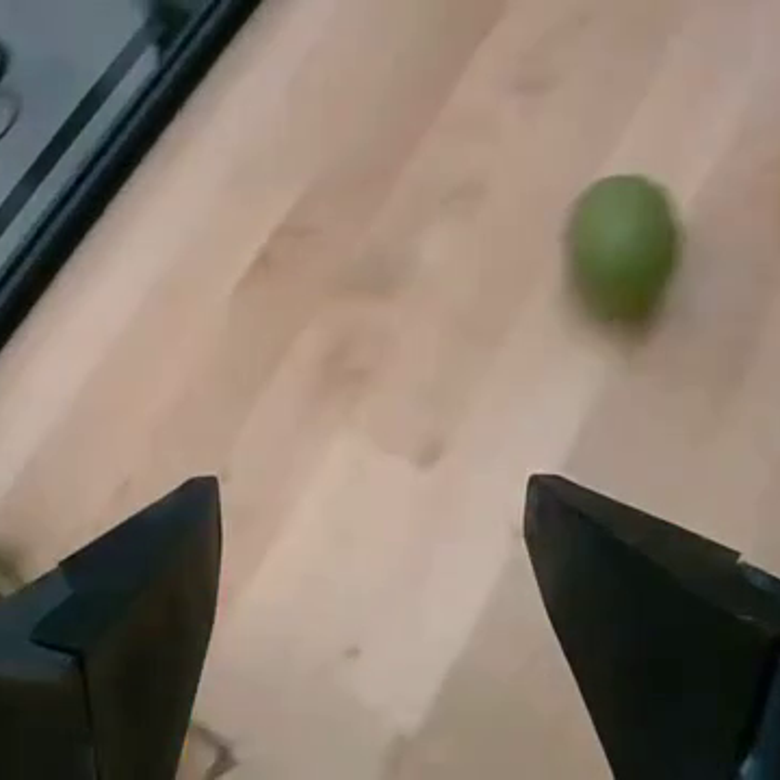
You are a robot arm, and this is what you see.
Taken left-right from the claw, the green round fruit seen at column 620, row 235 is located 11.8cm right.
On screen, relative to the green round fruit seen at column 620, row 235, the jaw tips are lower.
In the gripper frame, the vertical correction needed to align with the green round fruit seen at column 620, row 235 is 2.0cm up.
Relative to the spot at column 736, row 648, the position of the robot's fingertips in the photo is higher.
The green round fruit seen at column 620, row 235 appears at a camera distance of 28.7cm.
